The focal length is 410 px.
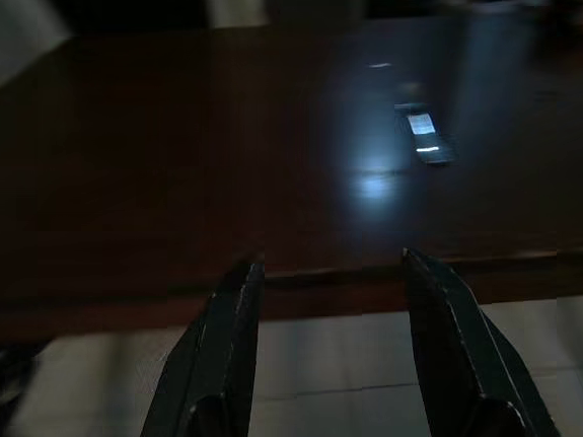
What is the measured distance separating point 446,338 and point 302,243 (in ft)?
0.668

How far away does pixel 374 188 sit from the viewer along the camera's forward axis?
328 mm

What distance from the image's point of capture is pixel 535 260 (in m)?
0.260

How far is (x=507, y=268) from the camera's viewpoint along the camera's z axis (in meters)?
0.261

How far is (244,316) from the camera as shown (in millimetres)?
87

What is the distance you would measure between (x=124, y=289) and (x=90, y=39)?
78.6 centimetres

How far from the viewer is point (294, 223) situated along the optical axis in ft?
0.987

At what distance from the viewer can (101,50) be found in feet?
2.724

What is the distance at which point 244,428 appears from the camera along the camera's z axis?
8.3 cm

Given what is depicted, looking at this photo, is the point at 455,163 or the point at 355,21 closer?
the point at 455,163

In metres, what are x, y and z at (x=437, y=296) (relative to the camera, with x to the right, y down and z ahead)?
(0.030, 0.016, 0.086)

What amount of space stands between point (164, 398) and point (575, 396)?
1072mm

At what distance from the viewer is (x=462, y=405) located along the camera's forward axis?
0.237ft

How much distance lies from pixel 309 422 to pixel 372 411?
132 millimetres

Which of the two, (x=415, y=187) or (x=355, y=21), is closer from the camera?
(x=415, y=187)

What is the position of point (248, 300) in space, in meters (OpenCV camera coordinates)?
(-0.009, 0.018, 0.092)

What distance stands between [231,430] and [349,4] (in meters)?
0.937

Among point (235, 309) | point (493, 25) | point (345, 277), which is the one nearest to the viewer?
point (235, 309)

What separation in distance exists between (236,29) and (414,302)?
0.858 m

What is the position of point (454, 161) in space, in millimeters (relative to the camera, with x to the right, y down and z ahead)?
(138, -48, 346)

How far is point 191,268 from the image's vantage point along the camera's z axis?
0.276m

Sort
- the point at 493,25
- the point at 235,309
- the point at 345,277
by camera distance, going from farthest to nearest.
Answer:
the point at 493,25 > the point at 345,277 > the point at 235,309

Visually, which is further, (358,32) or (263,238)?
(358,32)
